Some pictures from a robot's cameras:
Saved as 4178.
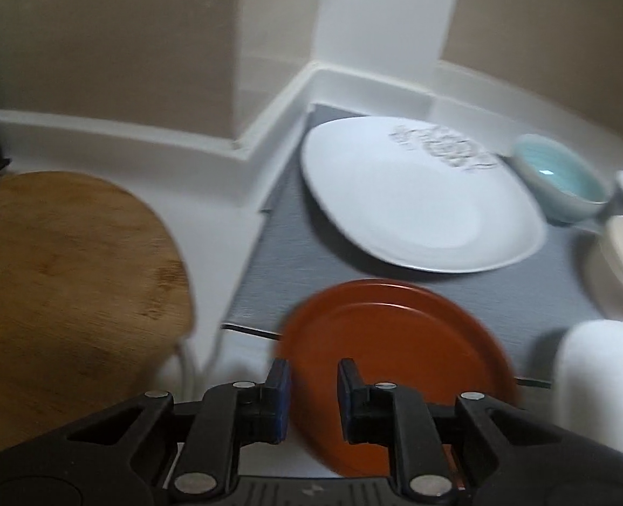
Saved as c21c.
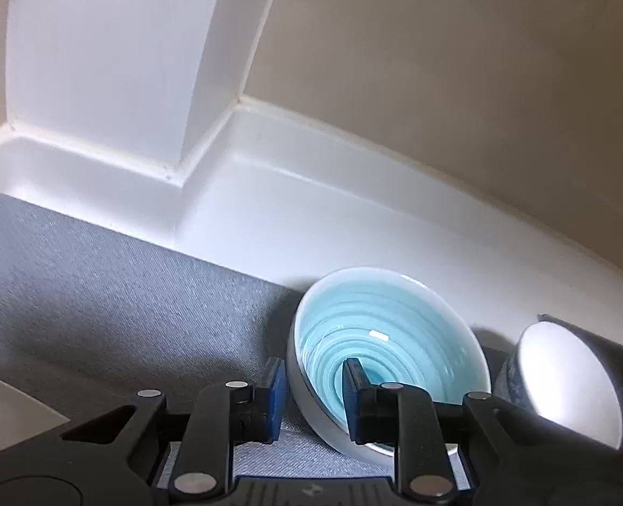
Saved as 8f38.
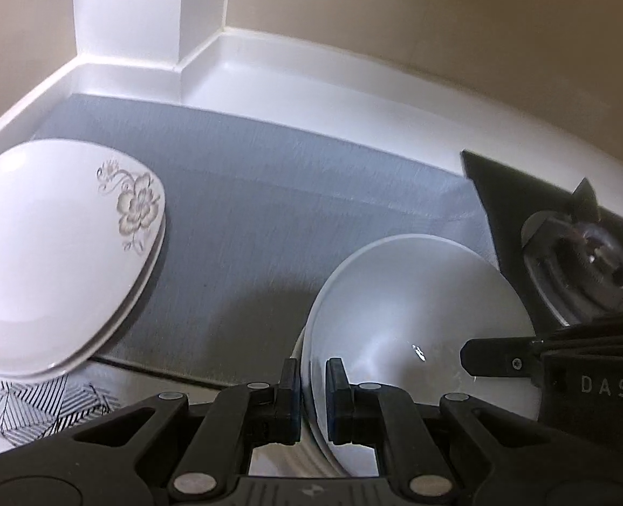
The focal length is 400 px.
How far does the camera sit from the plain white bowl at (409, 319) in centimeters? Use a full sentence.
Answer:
The depth of the plain white bowl at (409, 319) is 19.5 cm.
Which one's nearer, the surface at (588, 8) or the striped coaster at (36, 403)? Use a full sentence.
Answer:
Of the surface at (588, 8) and the striped coaster at (36, 403), the shallower in depth is the striped coaster at (36, 403).
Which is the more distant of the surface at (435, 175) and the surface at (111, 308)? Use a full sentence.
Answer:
Of the surface at (435, 175) and the surface at (111, 308), the one with the larger depth is the surface at (435, 175).
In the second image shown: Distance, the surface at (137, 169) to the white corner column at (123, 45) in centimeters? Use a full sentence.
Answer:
Measured point to point, the surface at (137, 169) and the white corner column at (123, 45) are 8.0 cm apart.
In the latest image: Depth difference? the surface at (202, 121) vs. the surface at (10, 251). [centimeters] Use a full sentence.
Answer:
The difference in camera distance, the surface at (202, 121) minus the surface at (10, 251), is 15.8 cm.
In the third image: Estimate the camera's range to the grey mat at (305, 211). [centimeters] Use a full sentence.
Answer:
The range from the camera to the grey mat at (305, 211) is 36.3 cm.
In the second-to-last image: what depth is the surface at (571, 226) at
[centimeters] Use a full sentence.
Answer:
Seen from the camera, the surface at (571, 226) lies at a depth of 39.6 cm.
